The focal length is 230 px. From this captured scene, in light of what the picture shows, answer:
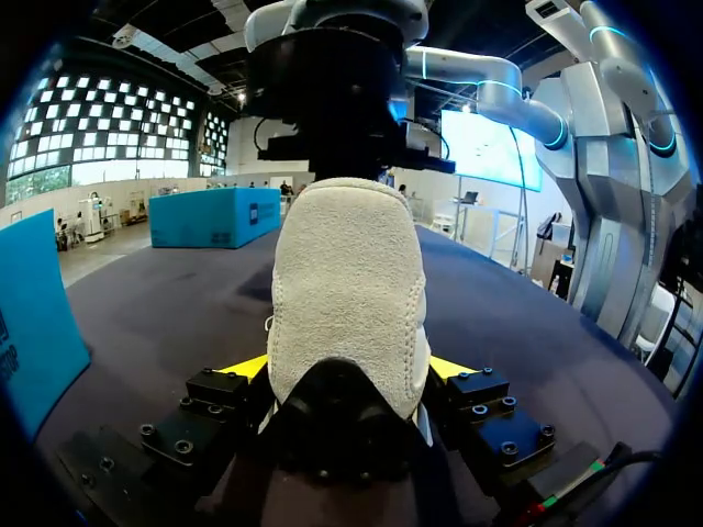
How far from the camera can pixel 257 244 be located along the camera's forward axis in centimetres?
53.3

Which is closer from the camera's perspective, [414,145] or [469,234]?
[414,145]

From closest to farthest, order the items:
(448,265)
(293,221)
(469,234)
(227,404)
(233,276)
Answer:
1. (227,404)
2. (293,221)
3. (233,276)
4. (448,265)
5. (469,234)

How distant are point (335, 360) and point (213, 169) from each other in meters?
7.826

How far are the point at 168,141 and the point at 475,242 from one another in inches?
314.73

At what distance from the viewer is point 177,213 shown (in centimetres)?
44.8

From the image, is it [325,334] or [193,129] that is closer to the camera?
[325,334]

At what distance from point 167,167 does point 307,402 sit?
24.033 feet

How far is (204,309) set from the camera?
0.226m

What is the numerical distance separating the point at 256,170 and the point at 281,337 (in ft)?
24.171

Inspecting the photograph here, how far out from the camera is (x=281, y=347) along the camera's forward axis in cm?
8.2

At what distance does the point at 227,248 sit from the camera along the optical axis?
481 millimetres

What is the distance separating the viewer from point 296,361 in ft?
0.259

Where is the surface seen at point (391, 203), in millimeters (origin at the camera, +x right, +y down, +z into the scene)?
(17, -26, 90)

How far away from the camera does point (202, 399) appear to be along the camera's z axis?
0.208 feet

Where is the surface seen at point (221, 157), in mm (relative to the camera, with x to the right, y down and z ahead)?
(-4073, -3556, 5972)

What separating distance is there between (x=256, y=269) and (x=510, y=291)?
434 mm

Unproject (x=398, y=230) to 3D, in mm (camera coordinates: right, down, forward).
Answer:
(19, -15, 88)

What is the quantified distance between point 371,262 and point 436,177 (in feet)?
16.760

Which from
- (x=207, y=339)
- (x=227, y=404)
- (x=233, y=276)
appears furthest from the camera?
(x=233, y=276)

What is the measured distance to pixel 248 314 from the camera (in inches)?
9.02

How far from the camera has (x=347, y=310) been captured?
0.080m

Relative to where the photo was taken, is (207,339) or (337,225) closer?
(337,225)
